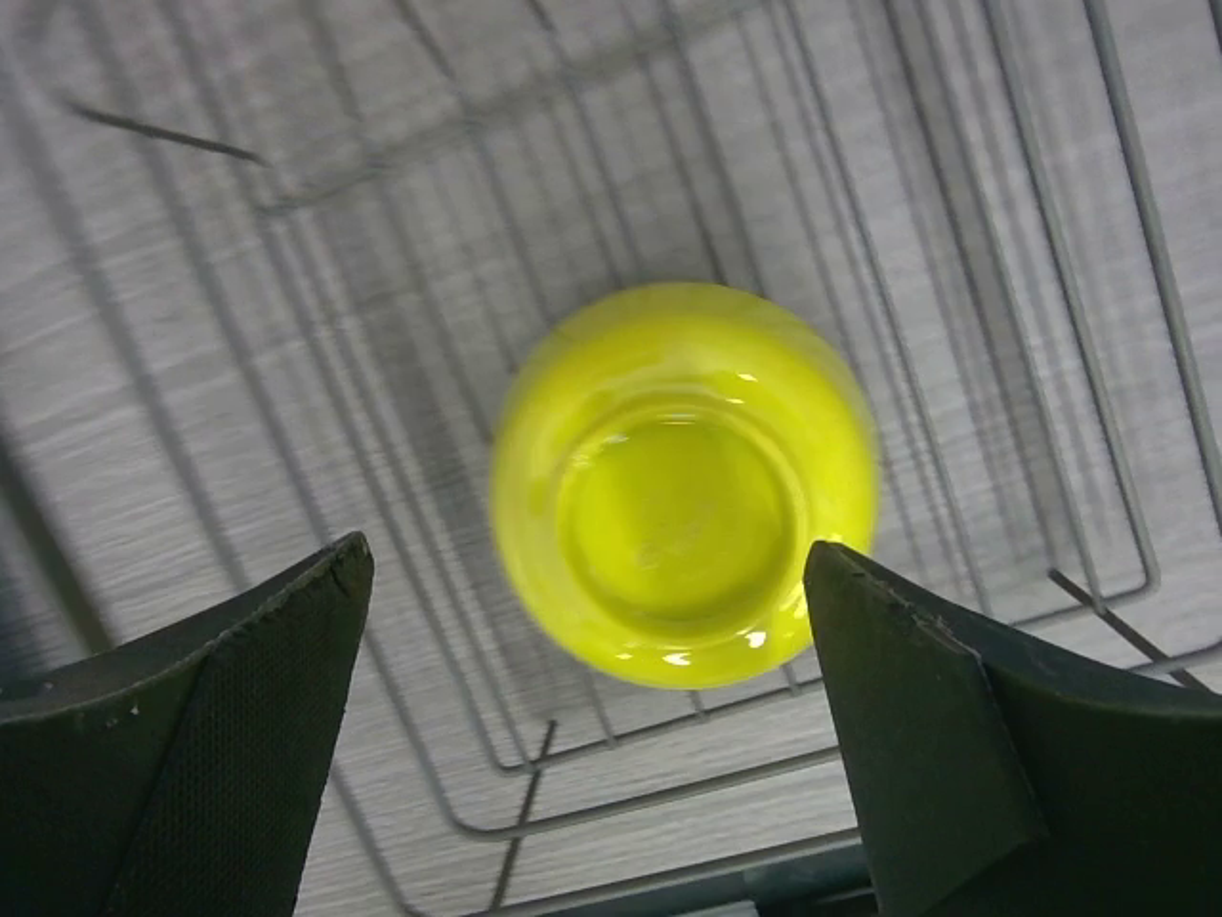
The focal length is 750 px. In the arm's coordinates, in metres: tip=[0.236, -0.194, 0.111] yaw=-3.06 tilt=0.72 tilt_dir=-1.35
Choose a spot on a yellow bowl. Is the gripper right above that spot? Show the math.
Yellow bowl: pixel (684, 444)
Spot straight below the gripper: (609, 524)
Error right in the image: about 0.018 m
Error up in the image: about 0.020 m
Image right, in the arm's axes = (cos(yaw), sin(yaw)) = (cos(-3.06), sin(-3.06)) = (-0.997, -0.082)
Image up, in the arm's axes = (-sin(yaw), cos(yaw)) = (0.082, -0.997)
Move = error right * image right + error up * image up = 0.018 * (-0.997, -0.082) + 0.020 * (0.082, -0.997) = (-0.016, -0.021) m
Target = tip + move = (0.236, -0.194) + (-0.016, -0.021) = (0.220, -0.215) m
Length of the move = sqrt((-0.016)^2 + (-0.021)^2) = 0.026 m
Lined up (within 0.02 m)? 0.026 >= 0.02, so no
